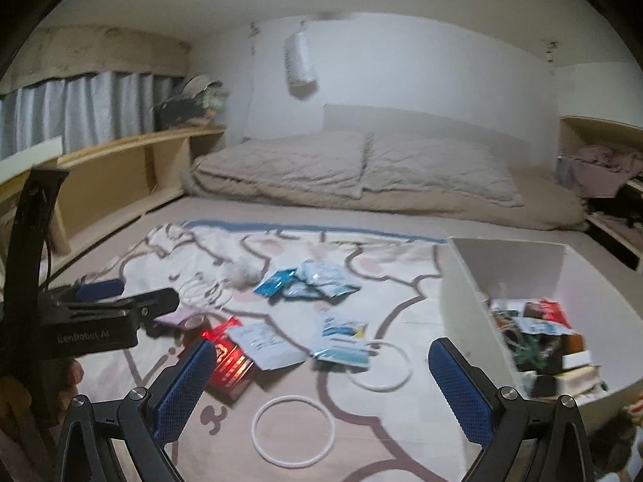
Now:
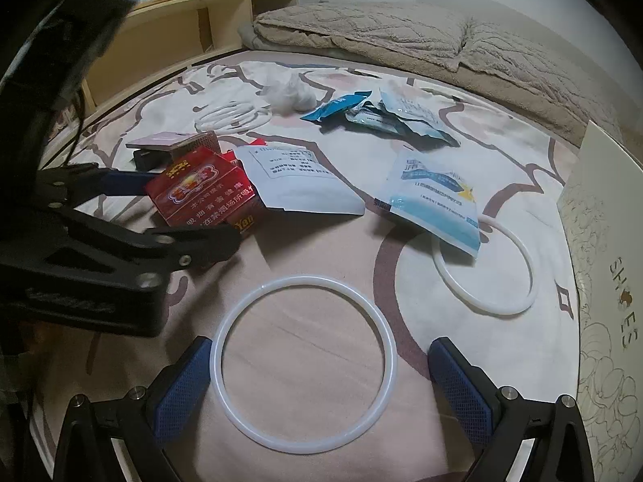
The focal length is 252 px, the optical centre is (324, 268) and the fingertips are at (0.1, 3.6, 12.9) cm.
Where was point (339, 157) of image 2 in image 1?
[284, 323]
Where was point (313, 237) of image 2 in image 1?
[283, 377]
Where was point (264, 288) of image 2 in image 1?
[267, 404]
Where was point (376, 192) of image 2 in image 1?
[309, 346]
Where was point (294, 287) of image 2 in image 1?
[280, 401]
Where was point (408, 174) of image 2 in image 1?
[325, 332]
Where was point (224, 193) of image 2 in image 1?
[236, 362]
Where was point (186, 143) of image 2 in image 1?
[192, 325]
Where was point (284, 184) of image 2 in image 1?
[265, 355]
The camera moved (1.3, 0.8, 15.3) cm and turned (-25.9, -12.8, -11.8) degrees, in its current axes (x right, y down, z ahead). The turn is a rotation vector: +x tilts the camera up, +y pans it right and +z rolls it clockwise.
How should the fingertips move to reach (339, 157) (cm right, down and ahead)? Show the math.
Match in image 1: (284, 323)
Lens distortion: too large to triangulate
Depth: about 19.4 cm
Right of the camera: about 1.2 cm
Down from the camera: about -9.3 cm
Offset = (right, down, depth) - fingertips = (1.2, -9.3, 19.4) - (0.1, 3.6, 12.9) = (1.1, -12.9, 6.5) cm
Between the fingers? no
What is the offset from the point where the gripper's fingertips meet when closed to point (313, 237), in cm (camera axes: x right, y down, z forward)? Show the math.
Match in image 1: (283, 377)
Lens distortion: too large to triangulate
Depth: about 14.2 cm
Right of the camera = (x - centre x) * depth / focal length = (313 - 324) * 14.2 / 252 = -0.6 cm
Down from the camera = (y - centre y) * depth / focal length = (237 - 268) * 14.2 / 252 = -1.7 cm
Offset = (right, down, depth) - fingertips = (-0.6, -1.7, 14.2) - (0.1, 3.6, 12.9) = (-0.7, -5.3, 1.3) cm
Between the fingers? no
